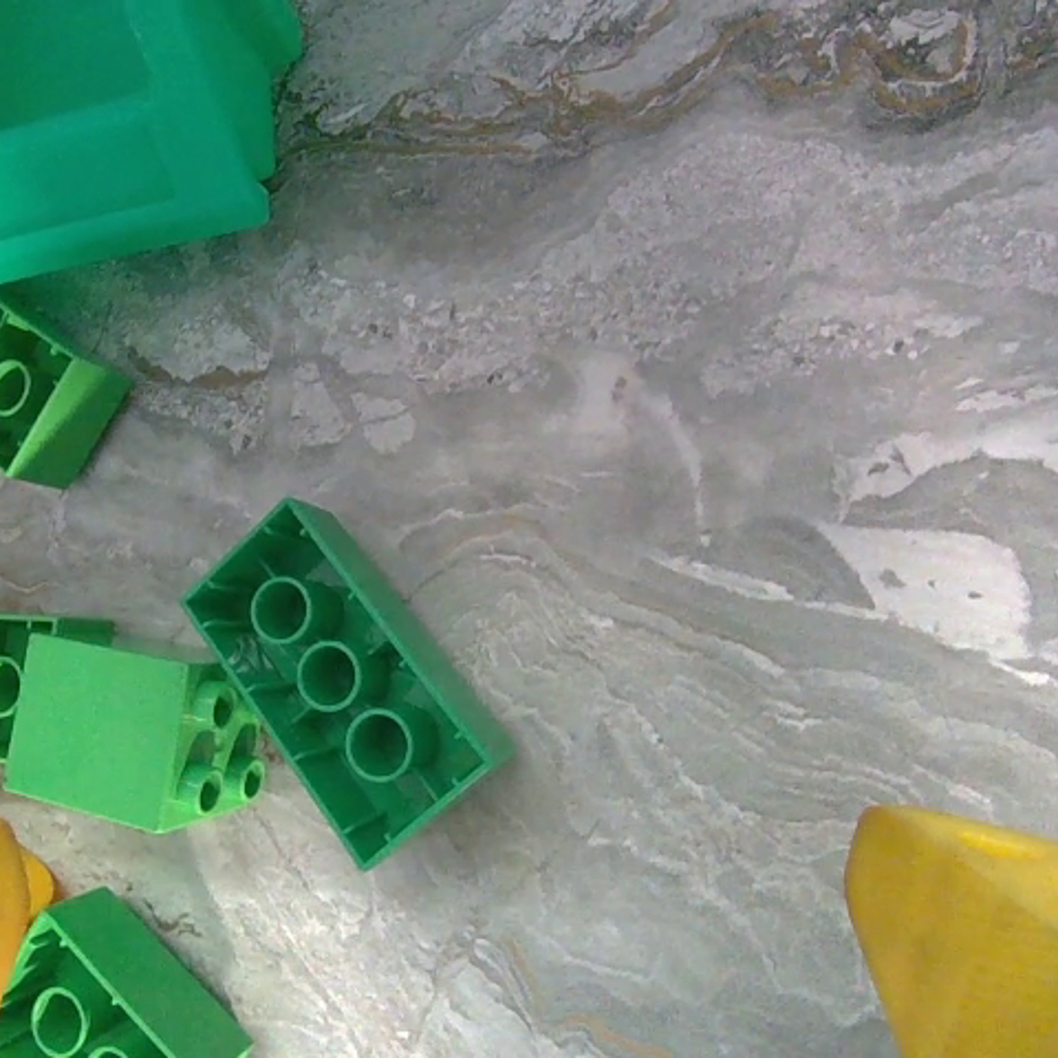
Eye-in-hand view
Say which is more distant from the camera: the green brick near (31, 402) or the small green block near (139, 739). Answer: green brick
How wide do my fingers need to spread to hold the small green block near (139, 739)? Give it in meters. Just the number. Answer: 0.032
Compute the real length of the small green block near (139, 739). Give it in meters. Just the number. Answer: 0.048
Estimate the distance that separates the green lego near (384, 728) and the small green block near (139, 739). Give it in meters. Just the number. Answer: 0.046
